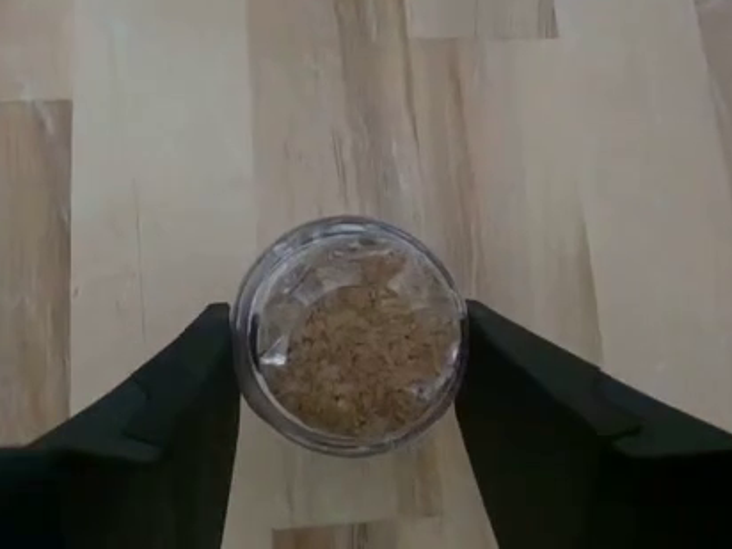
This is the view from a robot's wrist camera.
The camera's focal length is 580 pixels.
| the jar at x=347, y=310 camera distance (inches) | 3.5 |
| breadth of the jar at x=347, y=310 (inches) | 1.4 |
